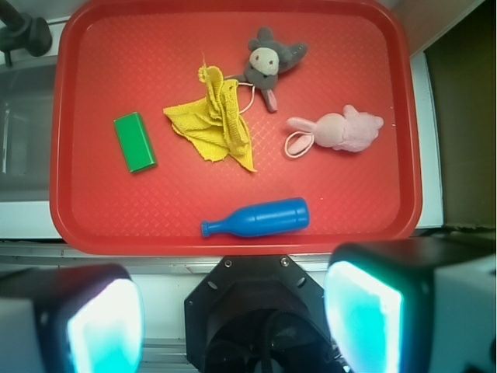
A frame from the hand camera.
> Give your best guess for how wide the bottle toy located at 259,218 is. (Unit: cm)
3.1 cm
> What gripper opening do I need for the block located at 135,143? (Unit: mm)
31 mm
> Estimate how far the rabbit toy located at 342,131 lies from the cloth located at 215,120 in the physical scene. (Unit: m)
0.126 m
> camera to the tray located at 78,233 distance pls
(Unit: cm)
26.6 cm
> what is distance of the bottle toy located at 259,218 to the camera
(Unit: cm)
24.9 cm
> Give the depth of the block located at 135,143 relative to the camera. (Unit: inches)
10.6 in
